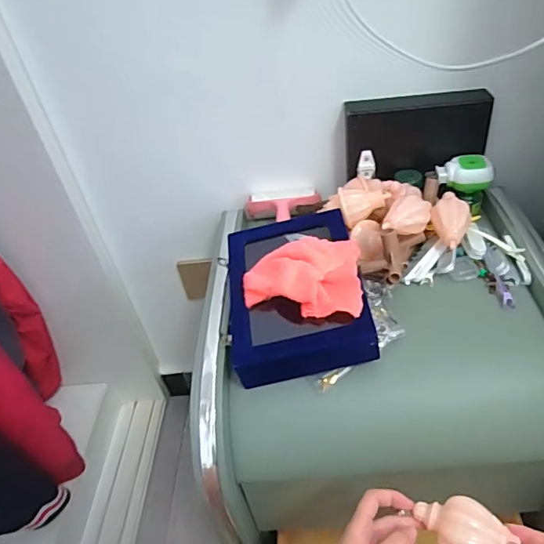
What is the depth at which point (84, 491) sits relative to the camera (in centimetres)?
94.5

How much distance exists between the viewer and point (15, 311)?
2.633 feet

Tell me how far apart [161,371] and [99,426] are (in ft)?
0.563

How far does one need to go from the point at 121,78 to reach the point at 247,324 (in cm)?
49.5

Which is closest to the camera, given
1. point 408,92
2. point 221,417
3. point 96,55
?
point 221,417

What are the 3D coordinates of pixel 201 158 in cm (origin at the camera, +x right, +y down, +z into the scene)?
(-13.5, -21.9, 92.6)

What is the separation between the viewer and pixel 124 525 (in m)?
0.888

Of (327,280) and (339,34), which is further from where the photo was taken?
(339,34)

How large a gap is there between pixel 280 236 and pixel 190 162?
370mm

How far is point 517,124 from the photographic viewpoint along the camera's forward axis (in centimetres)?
67.4

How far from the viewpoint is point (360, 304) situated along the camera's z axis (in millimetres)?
493

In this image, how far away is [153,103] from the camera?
835 mm

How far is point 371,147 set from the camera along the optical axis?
26.69 inches

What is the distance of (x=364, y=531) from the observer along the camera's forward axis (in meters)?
0.384

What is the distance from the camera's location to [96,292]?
909 mm

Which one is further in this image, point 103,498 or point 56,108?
point 103,498

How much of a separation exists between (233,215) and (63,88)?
300mm

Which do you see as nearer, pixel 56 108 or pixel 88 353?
pixel 56 108

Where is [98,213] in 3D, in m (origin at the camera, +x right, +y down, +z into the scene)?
(-0.286, -0.097, 0.806)

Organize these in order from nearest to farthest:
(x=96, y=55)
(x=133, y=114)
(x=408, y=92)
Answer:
(x=408, y=92) < (x=96, y=55) < (x=133, y=114)

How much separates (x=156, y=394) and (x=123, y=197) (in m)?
0.466

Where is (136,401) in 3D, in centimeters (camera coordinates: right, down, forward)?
(-30.1, 29.2, 108.2)

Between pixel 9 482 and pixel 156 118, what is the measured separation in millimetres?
614
